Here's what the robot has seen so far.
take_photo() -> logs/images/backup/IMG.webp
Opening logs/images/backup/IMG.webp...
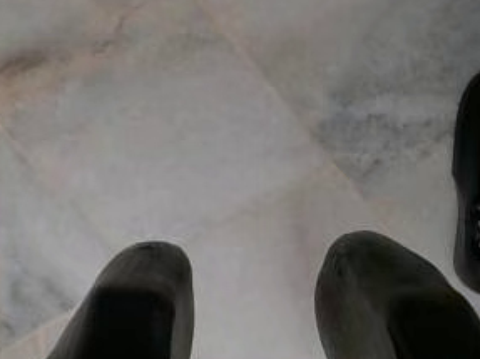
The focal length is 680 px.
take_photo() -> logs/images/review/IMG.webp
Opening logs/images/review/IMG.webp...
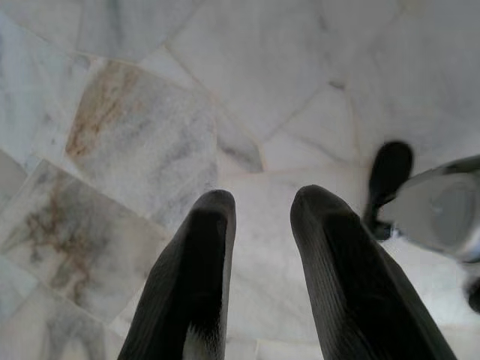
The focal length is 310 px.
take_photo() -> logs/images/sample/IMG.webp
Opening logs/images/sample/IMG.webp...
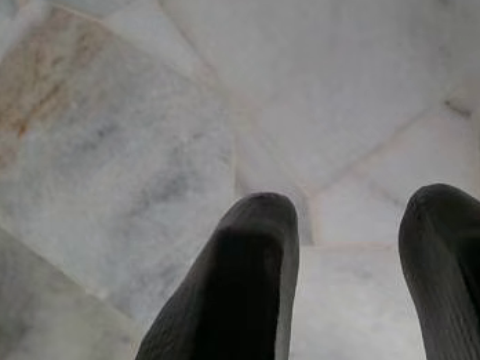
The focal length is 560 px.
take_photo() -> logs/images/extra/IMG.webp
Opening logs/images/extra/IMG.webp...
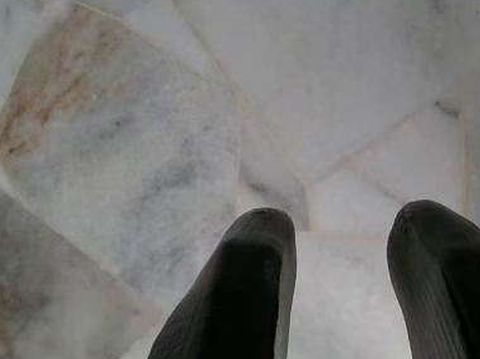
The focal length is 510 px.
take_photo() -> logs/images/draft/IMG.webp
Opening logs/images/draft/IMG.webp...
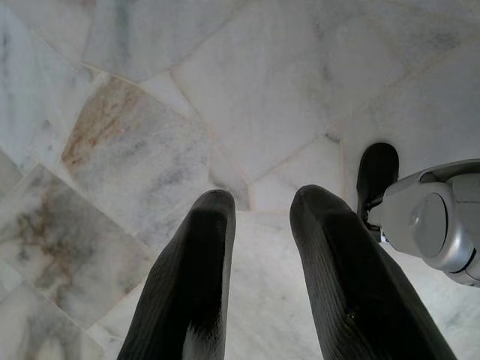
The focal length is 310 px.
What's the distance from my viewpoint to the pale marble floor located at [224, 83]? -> 66.5 centimetres
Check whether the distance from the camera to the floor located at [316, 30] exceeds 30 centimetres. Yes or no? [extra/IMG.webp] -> yes
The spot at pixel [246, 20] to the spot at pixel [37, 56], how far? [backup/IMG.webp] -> 21.1 centimetres
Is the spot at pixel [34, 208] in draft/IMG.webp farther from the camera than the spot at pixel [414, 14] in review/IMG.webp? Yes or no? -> yes
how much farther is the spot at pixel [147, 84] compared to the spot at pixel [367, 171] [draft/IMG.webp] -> 11.3 centimetres
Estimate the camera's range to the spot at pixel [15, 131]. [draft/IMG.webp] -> 82.5 centimetres
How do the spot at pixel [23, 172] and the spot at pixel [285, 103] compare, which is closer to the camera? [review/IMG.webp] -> the spot at pixel [285, 103]
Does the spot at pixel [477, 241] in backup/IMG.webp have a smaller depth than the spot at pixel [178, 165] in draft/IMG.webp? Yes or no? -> yes
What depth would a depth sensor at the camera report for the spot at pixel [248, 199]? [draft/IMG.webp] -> 68.0 centimetres
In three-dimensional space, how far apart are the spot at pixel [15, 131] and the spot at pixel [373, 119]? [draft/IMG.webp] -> 90.1 centimetres
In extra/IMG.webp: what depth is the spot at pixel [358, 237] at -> 65.3 centimetres
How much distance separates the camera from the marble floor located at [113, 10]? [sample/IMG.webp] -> 73.1 centimetres
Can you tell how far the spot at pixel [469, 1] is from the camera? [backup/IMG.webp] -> 61.9 centimetres
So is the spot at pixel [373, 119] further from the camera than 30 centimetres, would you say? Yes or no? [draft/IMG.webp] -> yes
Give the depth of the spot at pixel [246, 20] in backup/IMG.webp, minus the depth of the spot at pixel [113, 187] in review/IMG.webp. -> -11.2 centimetres
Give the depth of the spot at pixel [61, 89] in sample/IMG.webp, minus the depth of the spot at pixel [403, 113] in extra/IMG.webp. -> 15.1 centimetres
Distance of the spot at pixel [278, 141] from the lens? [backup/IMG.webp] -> 65.1 centimetres
